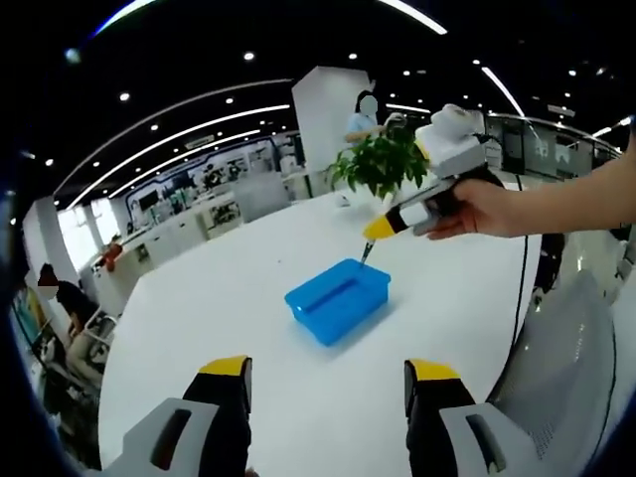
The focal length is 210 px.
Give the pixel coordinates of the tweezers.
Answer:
(367,252)

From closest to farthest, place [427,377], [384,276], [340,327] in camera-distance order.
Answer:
[427,377], [340,327], [384,276]

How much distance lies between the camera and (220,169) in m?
4.374

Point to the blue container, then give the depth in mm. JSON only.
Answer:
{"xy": [339, 298], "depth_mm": 422}

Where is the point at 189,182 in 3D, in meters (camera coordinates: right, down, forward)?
(-3.455, -1.840, 4.084)

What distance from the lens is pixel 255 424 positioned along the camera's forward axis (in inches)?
8.39

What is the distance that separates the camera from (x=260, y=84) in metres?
2.604

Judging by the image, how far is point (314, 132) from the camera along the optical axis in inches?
120.92

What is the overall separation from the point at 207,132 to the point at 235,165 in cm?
119.0

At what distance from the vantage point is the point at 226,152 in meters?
4.283

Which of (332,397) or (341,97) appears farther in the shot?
(341,97)

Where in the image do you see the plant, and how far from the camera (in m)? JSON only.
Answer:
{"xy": [383, 164], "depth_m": 0.611}

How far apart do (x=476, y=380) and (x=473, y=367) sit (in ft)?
0.076

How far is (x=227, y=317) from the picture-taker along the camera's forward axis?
1.412 ft

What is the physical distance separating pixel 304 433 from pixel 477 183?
0.365m

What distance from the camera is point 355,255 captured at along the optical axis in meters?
0.565

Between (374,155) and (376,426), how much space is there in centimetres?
72.6

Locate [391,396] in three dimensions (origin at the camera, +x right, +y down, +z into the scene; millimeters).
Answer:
(83, 187, 229)

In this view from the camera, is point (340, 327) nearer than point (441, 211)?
No

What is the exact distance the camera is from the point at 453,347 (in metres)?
0.266
